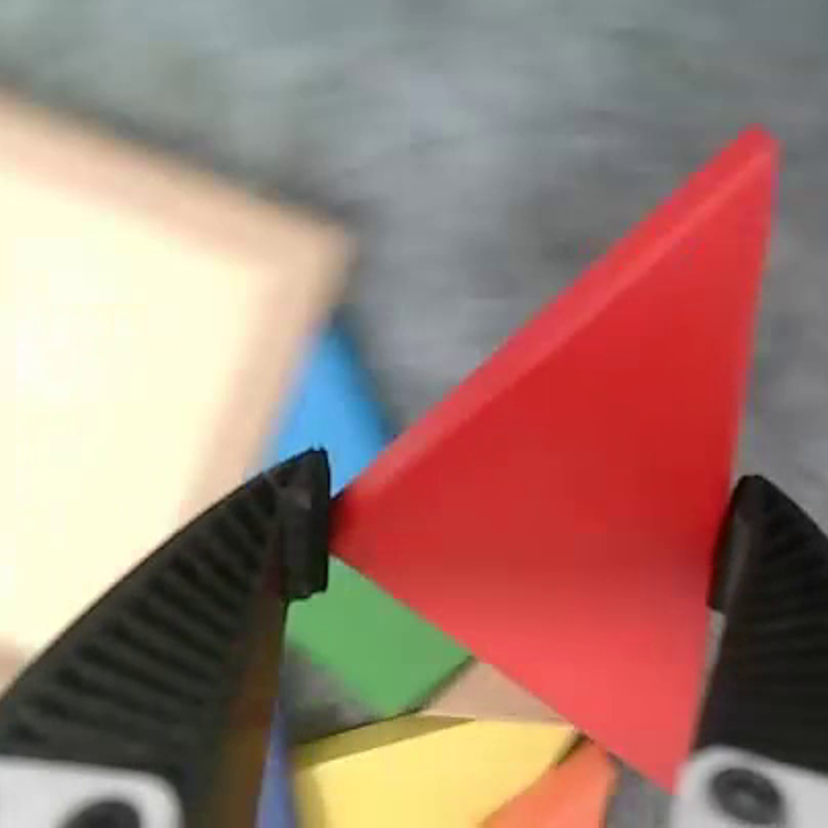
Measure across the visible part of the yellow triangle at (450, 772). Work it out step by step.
Real size: about 5.1 cm
Edges: (296, 772), (542, 772)
Size in the image = 542 - 296 = 246 px
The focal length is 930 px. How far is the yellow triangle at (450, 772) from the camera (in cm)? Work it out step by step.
Depth = focal length * real size / size in the image = 930 * 5.1 / 246 = 19.3 cm
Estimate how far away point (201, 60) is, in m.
0.154
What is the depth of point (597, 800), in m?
0.189
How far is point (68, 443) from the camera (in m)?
0.175
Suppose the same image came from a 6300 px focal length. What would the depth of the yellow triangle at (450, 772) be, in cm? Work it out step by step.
Depth = focal length * real size / size in the image = 6300 * 5.1 / 246 = 130.6 cm
